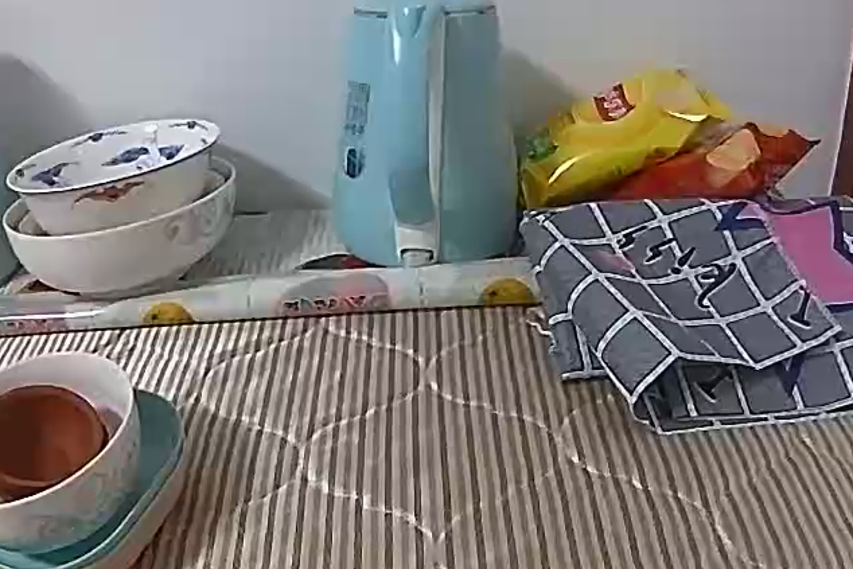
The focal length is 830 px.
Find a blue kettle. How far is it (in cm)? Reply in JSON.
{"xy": [428, 143], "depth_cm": 51.8}
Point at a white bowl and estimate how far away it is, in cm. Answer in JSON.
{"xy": [84, 501], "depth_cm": 36.0}
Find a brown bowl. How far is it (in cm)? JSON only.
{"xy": [39, 433], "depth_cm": 40.3}
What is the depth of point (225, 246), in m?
0.68
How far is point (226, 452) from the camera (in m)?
0.48
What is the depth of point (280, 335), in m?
0.57
